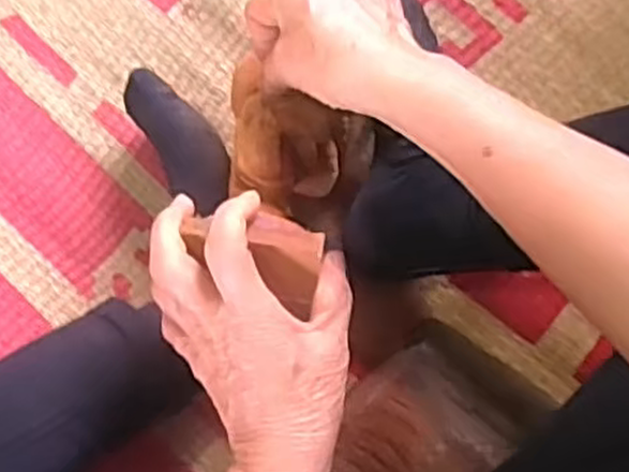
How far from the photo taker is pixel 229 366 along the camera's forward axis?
0.408 metres

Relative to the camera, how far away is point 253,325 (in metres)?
0.397

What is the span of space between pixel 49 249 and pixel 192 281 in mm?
243

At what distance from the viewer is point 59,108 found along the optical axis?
23.14 inches

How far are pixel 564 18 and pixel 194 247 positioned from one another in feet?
1.125

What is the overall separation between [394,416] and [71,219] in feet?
0.910

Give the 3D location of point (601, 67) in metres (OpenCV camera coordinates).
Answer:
(0.211, -0.125, 0.583)

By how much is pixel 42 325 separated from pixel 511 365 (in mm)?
356

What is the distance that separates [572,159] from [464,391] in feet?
0.807

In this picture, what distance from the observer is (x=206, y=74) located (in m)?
0.587

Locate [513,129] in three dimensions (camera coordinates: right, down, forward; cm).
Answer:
(9.0, -4.9, 36.1)

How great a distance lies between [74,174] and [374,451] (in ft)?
0.969

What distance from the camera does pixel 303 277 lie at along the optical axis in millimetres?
422

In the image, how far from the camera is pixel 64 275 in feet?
1.975

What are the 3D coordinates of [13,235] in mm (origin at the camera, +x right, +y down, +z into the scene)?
(-232, -1, 598)

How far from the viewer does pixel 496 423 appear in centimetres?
54.9

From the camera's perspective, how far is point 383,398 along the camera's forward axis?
54.8 cm

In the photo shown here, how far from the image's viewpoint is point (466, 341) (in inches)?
23.33
